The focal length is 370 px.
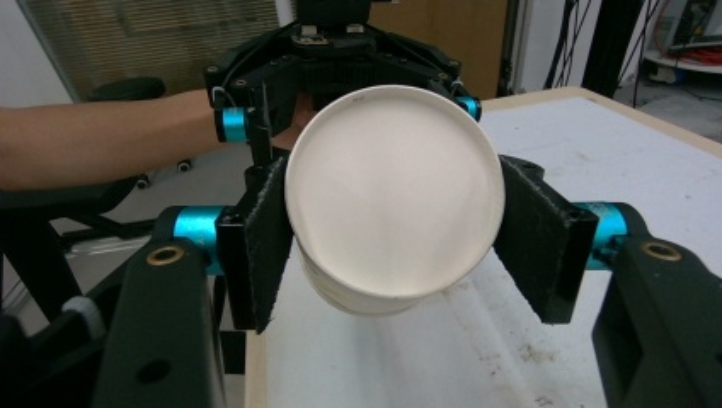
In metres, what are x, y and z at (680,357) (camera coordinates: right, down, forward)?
(0.042, 0.020, 0.048)

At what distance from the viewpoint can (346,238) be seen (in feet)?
0.300

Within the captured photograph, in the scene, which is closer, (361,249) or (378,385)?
(361,249)

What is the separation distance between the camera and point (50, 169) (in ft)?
1.104

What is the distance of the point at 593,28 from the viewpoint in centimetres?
124.8

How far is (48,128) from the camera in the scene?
326 mm

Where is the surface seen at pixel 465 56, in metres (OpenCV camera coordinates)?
(0.543, -0.760, 1.910)

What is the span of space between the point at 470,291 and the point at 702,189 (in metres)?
0.276

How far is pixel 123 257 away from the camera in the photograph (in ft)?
4.972

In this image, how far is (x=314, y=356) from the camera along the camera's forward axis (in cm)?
25.8

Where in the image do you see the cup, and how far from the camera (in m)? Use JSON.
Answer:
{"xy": [395, 211], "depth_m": 0.094}

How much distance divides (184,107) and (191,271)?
298 millimetres

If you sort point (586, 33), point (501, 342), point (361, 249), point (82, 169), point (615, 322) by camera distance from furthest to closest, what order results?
point (586, 33) > point (82, 169) > point (501, 342) > point (361, 249) > point (615, 322)

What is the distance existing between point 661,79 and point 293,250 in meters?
3.046

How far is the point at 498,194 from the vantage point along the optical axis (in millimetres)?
95

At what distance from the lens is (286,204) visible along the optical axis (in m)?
0.089

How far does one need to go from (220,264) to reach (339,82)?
16.4 cm

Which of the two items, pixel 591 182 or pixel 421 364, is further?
pixel 591 182
